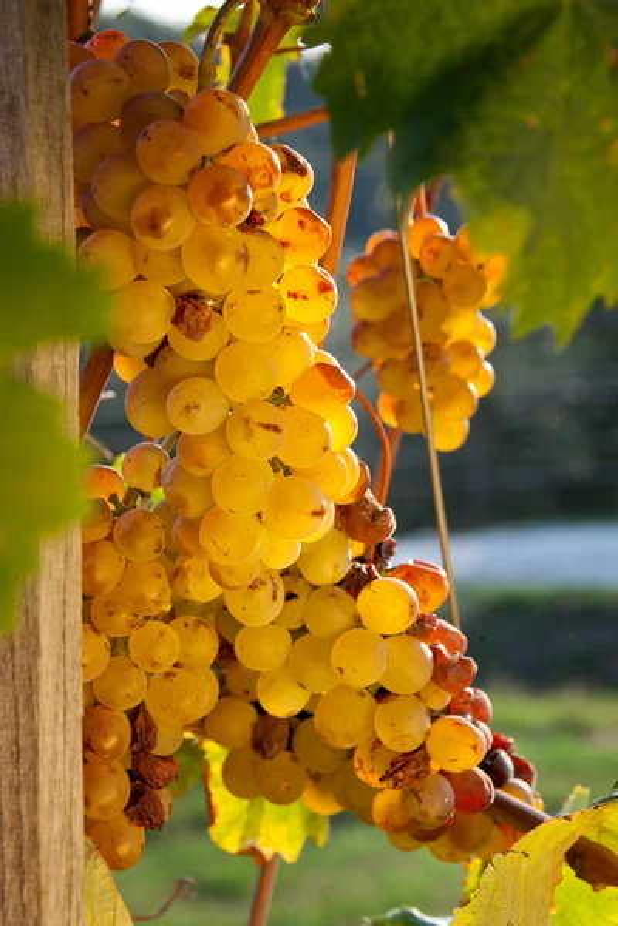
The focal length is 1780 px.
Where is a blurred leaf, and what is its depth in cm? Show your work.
Pixel: (257, 820)
Opposite edges: (206, 787), (320, 846)
Apparent span = √((320 - 206)² + (846 - 787)²) = 128 px
Actual span ≈ 3.4 cm
Depth = focal length · actual span / apparent span = 1780 · 3.4 / 128 = 47.3 cm
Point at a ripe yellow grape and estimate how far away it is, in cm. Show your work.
Pixel: (181, 696)
Opposite edges: (146, 704), (218, 687)
Apparent span = √((218 - 146)² + (704 - 687)²) = 74 px
Actual span ≈ 1.6 cm
Depth = focal length · actual span / apparent span = 1780 · 1.6 / 74 = 38.5 cm
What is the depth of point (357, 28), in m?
0.28
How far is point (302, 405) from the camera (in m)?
0.35
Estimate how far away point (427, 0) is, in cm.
28.2
